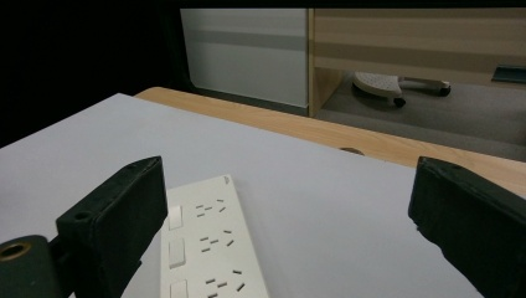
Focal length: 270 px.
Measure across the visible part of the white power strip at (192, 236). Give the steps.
Actual size ≈ 8.8 cm
Edge pixels: (161, 236), (249, 236)
Apparent size = 249 − 161 = 88 px
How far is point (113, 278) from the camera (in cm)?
6.3
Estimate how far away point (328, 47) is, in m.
1.399
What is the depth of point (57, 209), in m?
0.346
